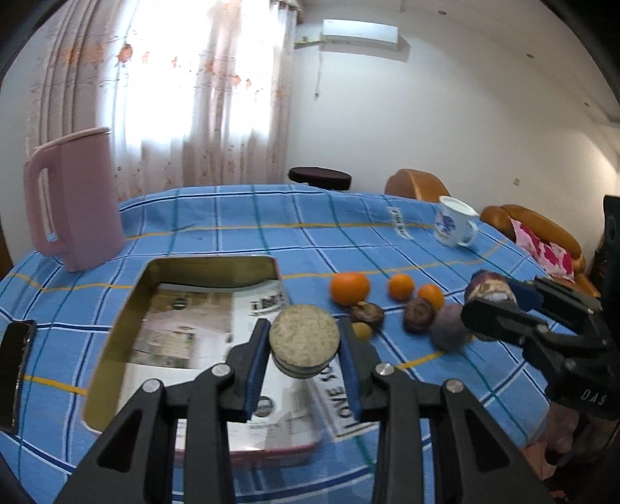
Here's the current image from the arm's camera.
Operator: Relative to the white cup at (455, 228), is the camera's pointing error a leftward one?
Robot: Yes.
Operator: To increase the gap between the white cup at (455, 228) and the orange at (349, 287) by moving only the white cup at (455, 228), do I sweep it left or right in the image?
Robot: Right.
